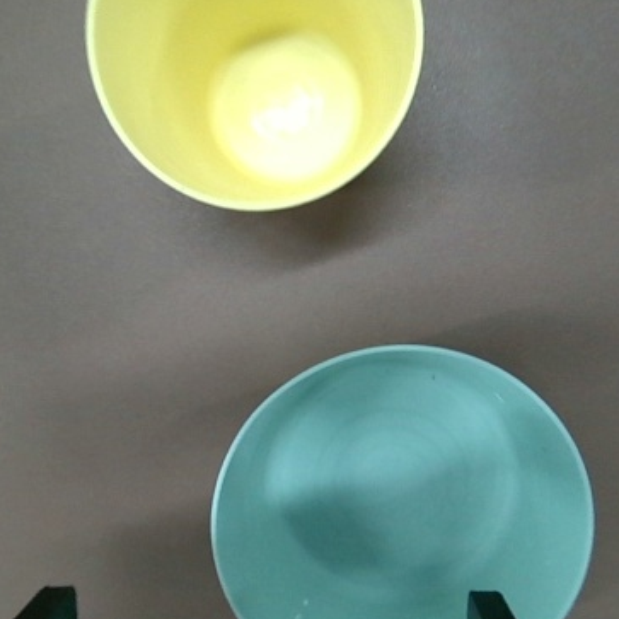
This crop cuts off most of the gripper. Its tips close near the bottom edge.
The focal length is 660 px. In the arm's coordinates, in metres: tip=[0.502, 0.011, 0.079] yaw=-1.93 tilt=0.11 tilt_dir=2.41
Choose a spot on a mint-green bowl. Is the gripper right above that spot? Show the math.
Mint-green bowl: pixel (401, 480)
Going straight down, the gripper lands at: (297, 481)
Gap right in the picture ≈ 0.038 m
Gap up in the picture ≈ -0.001 m
Picture right, in the arm's axes = (cos(yaw), sin(yaw)) = (cos(-1.93), sin(-1.93)) = (-0.352, -0.936)
Picture up, in the arm's axes = (-sin(yaw), cos(yaw)) = (0.936, -0.352)
Move = gap right · picture right + gap up · picture up = 0.038 · (-0.352, -0.936) + (-0.001) · (0.936, -0.352) = (-0.014, -0.035) m
Goal = tip + move = (0.502, 0.011) + (-0.014, -0.035) = (0.488, -0.024) m
Length of the move = √((-0.014)² + (-0.035)²) = 0.038 m
Lined up (within 0.02 m)? 0.038 ≥ 0.02, so no
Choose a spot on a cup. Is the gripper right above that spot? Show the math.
Cup: pixel (256, 58)
Going straight down, the gripper lands at: (297, 481)
Gap right in the picture ≈ -0.009 m
Gap up in the picture ≈ 0.144 m
Picture right, in the arm's axes = (cos(yaw), sin(yaw)) = (cos(-1.93), sin(-1.93)) = (-0.352, -0.936)
Picture up, in the arm's axes = (-sin(yaw), cos(yaw)) = (0.936, -0.352)
Move = gap right · picture right + gap up · picture up = -0.009 · (-0.352, -0.936) + 0.144 · (0.936, -0.352) = (0.138, -0.042) m
Goal = tip + move = (0.502, 0.011) + (0.138, -0.042) = (0.640, -0.031) m
Length of the move = √(0.138² + (-0.042)²) = 0.144 m
Lined up (within 0.02 m)? 0.144 ≥ 0.02, so no
